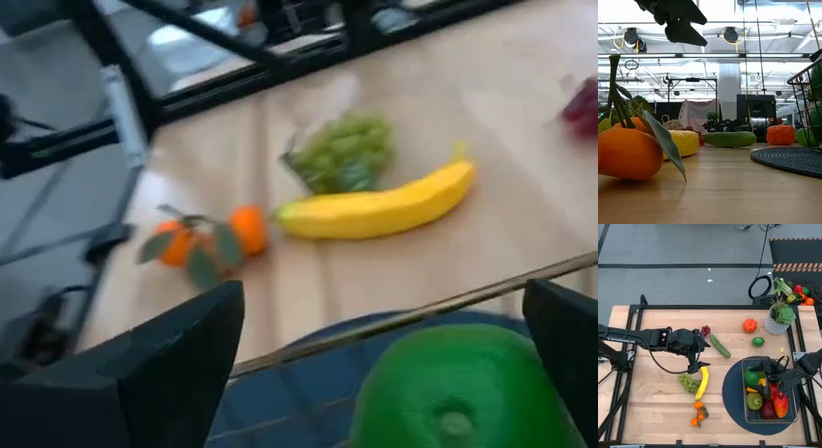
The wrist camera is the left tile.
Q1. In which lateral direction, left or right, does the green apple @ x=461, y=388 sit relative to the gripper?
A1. right

